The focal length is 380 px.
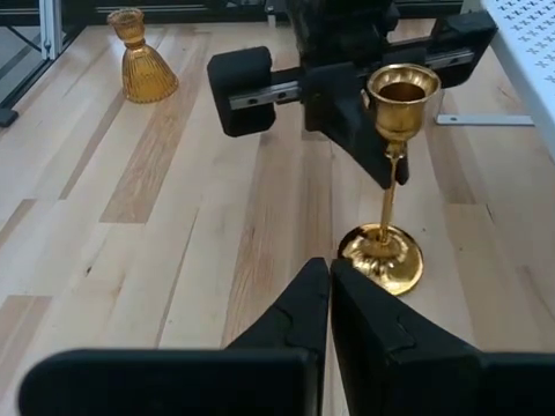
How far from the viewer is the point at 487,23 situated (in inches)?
9.22

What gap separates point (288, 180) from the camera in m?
0.36

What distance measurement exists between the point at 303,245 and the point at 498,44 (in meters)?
0.20

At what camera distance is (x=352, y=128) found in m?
0.21

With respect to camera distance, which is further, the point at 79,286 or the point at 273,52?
the point at 273,52

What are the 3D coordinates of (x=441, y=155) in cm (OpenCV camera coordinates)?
(16.3, -5.2, 36.7)

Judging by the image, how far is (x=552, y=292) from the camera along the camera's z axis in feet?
0.87

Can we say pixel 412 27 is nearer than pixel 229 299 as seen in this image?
No

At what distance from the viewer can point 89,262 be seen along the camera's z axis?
1.037ft

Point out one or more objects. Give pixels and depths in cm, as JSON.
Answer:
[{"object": "slim brass candle stick holder", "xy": [398, 119], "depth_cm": 17.3}]

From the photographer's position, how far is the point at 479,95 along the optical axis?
1.393 ft

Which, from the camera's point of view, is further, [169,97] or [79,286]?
[169,97]

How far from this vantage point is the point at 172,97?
1.534ft

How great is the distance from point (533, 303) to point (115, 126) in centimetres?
44.2

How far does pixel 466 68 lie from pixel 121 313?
302 mm

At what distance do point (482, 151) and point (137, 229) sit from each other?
339 millimetres

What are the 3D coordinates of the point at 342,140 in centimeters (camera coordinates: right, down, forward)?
(4.0, -4.1, 22.5)

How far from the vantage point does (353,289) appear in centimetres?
8.0
